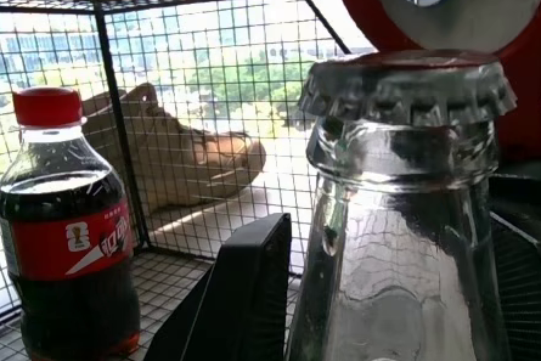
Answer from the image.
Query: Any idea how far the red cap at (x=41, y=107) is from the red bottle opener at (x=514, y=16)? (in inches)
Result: approx 8.8 inches
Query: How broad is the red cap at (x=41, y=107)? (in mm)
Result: Around 19 millimeters, I'd say.
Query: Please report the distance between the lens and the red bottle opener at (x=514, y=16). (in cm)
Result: Roughly 8.6 centimeters.
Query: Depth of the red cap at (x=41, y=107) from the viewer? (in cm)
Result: I'd say 22.5 centimeters.
